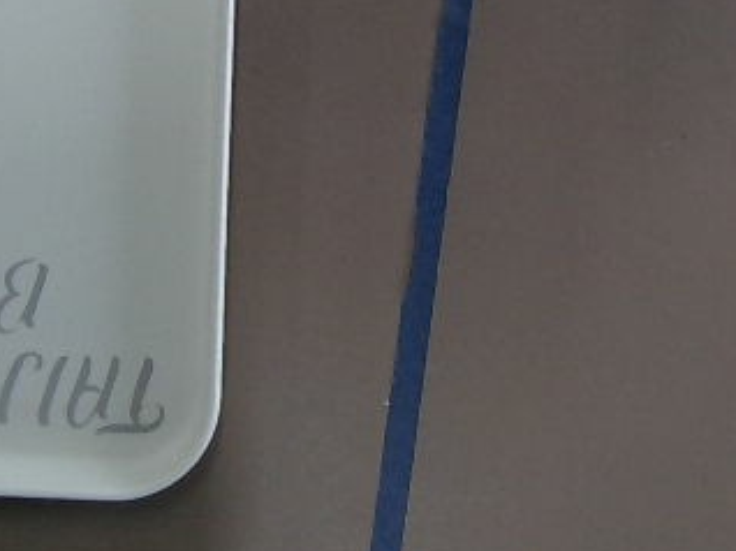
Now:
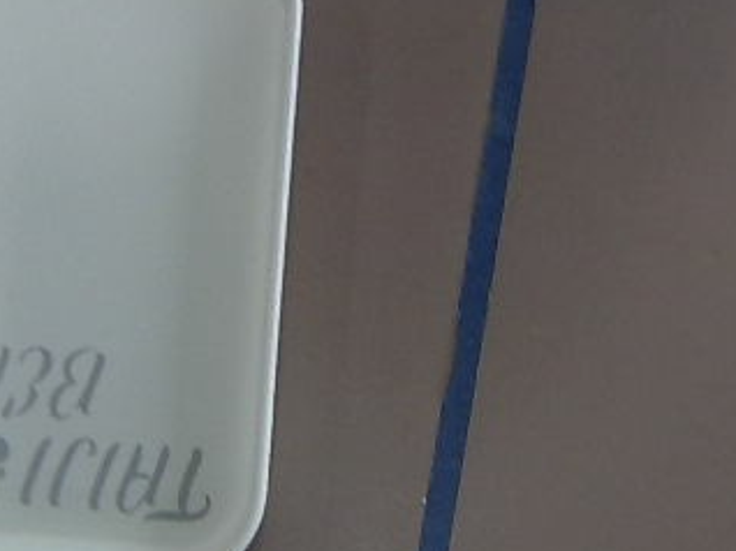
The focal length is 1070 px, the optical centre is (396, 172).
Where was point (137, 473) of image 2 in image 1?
[86, 386]
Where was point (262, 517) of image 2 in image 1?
[217, 426]
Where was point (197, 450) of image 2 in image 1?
[148, 360]
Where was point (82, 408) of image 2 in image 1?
[26, 321]
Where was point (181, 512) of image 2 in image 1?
[134, 424]
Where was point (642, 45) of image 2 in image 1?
out of view
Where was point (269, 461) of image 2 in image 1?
[224, 370]
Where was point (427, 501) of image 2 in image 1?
[388, 406]
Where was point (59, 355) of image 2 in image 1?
out of view
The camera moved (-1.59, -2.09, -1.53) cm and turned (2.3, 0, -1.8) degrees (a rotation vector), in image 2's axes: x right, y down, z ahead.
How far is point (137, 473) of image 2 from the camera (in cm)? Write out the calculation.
In image 1: (86, 386)
Lens distortion: small
Corrected for the turn = (86, 386) rotated by (-2.3, 0, 1.8) degrees = (76, 421)
Parallax in x = 76 - 137 = -61 px
Pixels from centre = 76 - 396 = -320 px
Depth = (focal length * move right - pixels from centre * move ahead) / parallax = (1070 * (-1.59) - (-320) * (-1.53)) / (-61) = (-1701.3 - 489.6) / (-61) = -2190.9 / (-61) = 35.9 cm
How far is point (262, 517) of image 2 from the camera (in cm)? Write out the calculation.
In image 1: (217, 426)
Lens distortion: small
Corrected for the turn = (217, 426) rotated by (-2.3, 0, 1.8) degrees = (206, 466)
Parallax in x = 206 - 262 = -56 px
Pixels from centre = 206 - 396 = -190 px
Depth = (focal length * move right - pixels from centre * move ahead) / parallax = (1070 * (-1.59) - (-190) * (-1.53)) / (-56) = (-1701.3 - 290.7) / (-56) = -1992 / (-56) = 35.6 cm
